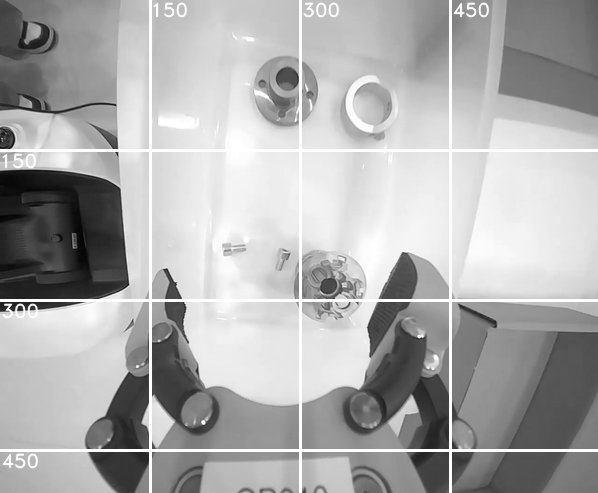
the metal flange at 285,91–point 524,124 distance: 271 millimetres.
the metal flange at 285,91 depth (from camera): 180 millimetres.
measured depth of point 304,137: 211 millimetres.
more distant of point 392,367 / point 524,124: Point 524,124.
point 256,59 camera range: 197 millimetres.
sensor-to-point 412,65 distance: 196 millimetres.
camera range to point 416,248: 233 millimetres.
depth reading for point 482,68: 123 millimetres.
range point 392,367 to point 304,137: 203 millimetres.
